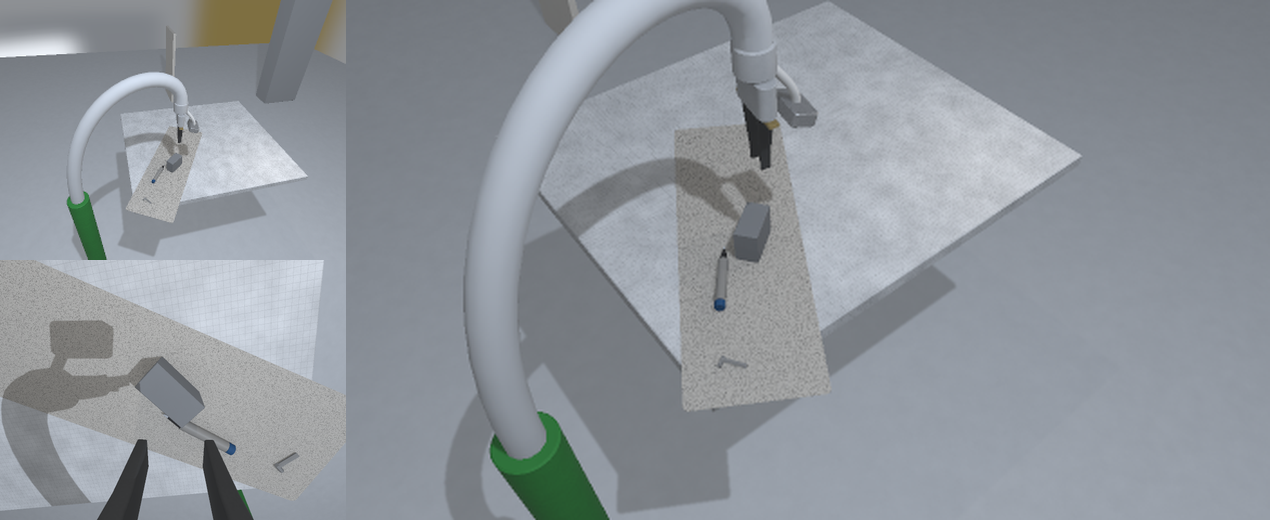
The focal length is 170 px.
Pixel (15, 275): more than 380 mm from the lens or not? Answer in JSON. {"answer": false}
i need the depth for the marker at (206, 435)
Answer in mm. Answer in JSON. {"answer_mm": 262}
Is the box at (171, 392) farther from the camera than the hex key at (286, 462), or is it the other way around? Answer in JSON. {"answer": "hex key"}
